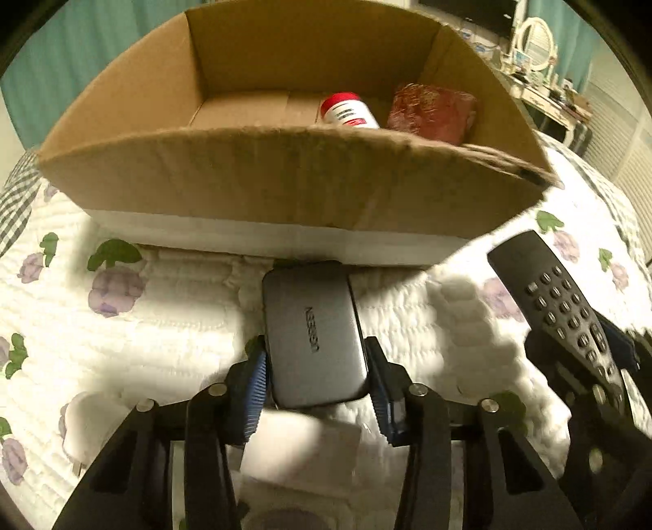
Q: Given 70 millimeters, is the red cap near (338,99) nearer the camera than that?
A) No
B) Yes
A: A) No
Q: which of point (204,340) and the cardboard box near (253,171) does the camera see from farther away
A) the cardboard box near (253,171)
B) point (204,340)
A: B) point (204,340)
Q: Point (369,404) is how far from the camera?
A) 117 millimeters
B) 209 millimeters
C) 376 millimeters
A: A) 117 millimeters
